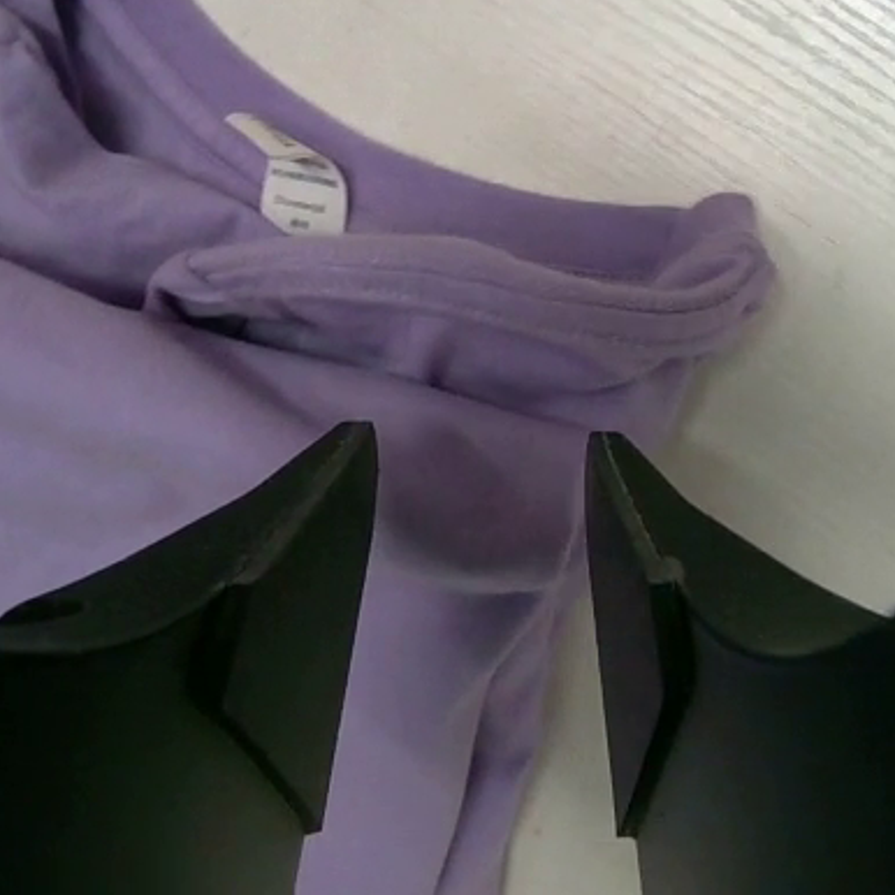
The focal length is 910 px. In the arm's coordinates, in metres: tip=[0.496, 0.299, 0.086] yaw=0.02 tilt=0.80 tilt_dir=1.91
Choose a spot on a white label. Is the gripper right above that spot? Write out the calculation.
White label: at (307, 198)
Spot straight below the gripper: (564, 396)
Gap right in the picture ≈ -0.064 m
Gap up in the picture ≈ 0.043 m
Picture right, in the arm's axes = (cos(yaw), sin(yaw)) = (cos(0.02), sin(0.02)) = (1.000, 0.020)
Picture up, in the arm's axes = (-sin(yaw), cos(yaw)) = (-0.020, 1.000)
Move = gap right × picture right + gap up × picture up = -0.064 × (1.000, 0.020) + 0.043 × (-0.020, 1.000) = (-0.065, 0.042) m
Target = tip + move = (0.496, 0.299) + (-0.065, 0.042) = (0.431, 0.341) m
Distance to move = √((-0.065)² + 0.042²) = 0.077 m
Lined up (within 0.02 m)? 0.077 ≥ 0.02, so no
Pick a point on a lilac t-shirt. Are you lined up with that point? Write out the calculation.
Lilac t-shirt: at (33, 374)
Spot straight below the gripper: (564, 396)
Gap right in the picture ≈ -0.114 m
Gap up in the picture ≈ 0.003 m
Picture right, in the arm's axes = (cos(yaw), sin(yaw)) = (cos(0.02), sin(0.02)) = (1.000, 0.020)
Picture up, in the arm's axes = (-sin(yaw), cos(yaw)) = (-0.020, 1.000)
Move = gap right × picture right + gap up × picture up = -0.114 × (1.000, 0.020) + 0.003 × (-0.020, 1.000) = (-0.114, 0.001) m
Target = tip + move = (0.496, 0.299) + (-0.114, 0.001) = (0.382, 0.300) m
Distance to move = √((-0.114)² + 0.001²) = 0.114 m
Lined up (within 0.02 m)? 0.114 ≥ 0.02, so no
